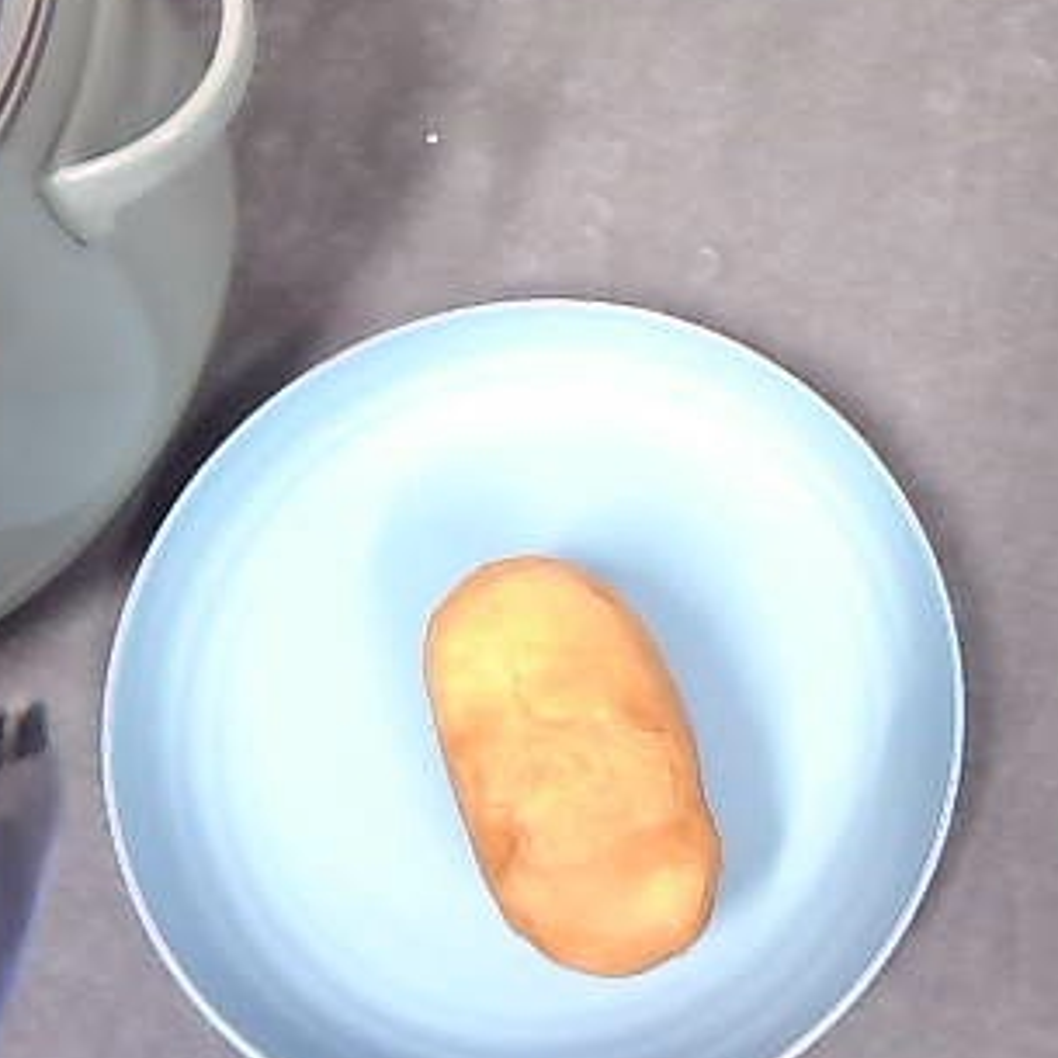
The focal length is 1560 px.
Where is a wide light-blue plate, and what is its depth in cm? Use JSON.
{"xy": [286, 830], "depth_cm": 37.2}
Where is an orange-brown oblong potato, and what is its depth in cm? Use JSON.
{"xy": [567, 764], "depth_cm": 32.1}
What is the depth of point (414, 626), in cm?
39.1
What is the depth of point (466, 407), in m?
0.407
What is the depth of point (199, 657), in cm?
38.3
